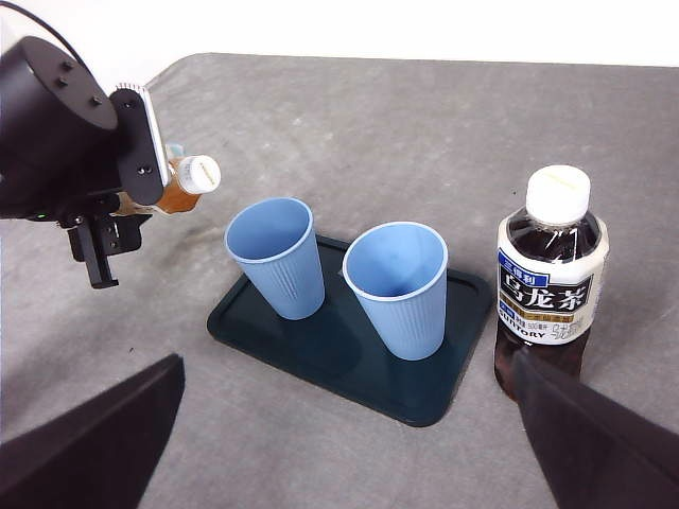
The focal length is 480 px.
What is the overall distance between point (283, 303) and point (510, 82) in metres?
0.480

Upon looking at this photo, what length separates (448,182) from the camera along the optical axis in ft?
1.901

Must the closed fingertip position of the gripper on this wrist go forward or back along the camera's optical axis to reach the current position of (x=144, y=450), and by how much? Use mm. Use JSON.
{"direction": "back", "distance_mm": 20}

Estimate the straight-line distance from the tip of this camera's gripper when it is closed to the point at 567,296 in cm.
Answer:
19.5

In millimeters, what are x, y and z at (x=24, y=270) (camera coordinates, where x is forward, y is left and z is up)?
(638, 429, -24)

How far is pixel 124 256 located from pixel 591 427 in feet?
2.041

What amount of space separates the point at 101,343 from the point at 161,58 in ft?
2.536

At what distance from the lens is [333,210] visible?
23.25 inches

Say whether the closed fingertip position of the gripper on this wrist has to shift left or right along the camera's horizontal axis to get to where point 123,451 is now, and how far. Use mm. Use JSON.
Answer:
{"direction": "left", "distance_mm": 45}

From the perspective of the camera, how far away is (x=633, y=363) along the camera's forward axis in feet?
1.278

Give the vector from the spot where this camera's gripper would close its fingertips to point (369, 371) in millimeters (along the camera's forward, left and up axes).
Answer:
(304, -19, -77)

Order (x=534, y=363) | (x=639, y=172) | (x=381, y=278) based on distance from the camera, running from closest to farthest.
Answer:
(x=534, y=363) < (x=381, y=278) < (x=639, y=172)

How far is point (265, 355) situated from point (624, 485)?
1.324ft

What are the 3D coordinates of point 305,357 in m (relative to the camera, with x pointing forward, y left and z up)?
(0.451, 0.040, -0.099)

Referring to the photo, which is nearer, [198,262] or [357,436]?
[357,436]

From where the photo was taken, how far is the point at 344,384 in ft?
1.386

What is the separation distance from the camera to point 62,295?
0.589 metres

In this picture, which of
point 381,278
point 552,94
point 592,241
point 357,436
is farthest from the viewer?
point 552,94

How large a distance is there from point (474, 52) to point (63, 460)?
2.608ft

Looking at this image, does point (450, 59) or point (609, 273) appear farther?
point (450, 59)

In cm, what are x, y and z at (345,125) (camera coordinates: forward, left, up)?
(71.3, 0.4, 19.0)

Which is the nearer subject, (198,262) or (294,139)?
(198,262)

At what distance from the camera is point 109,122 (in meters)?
0.298

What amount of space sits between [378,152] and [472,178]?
0.141 metres

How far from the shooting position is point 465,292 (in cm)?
46.5

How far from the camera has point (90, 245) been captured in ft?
1.155

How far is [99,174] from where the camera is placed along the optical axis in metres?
0.329
